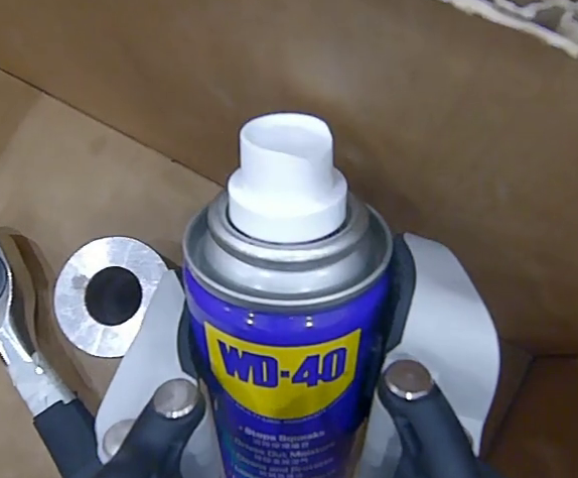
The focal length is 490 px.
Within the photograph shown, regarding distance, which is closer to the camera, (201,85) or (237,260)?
(237,260)

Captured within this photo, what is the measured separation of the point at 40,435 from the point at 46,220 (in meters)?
0.085

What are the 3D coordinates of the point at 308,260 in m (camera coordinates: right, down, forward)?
(0.003, 0.005, 0.084)

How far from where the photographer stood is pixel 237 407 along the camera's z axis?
10.2 cm

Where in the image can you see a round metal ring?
[112, 294]

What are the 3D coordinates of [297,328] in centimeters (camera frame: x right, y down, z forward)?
(0.1, 1.7, 8.4)

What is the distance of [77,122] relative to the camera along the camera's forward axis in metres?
0.213

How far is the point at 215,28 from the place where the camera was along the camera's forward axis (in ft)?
0.298

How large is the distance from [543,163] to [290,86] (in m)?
0.048

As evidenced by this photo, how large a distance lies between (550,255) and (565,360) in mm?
83

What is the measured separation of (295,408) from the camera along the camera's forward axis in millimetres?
98

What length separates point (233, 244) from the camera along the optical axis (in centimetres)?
8.6

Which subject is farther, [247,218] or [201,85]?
[201,85]

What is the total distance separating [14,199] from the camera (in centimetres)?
20.9

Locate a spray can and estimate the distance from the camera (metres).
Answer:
[279,286], 0.083 metres

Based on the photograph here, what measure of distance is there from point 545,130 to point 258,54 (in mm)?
52

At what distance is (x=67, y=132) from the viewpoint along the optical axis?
0.212 meters

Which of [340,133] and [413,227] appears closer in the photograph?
[340,133]

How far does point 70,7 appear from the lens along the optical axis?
11.6 cm
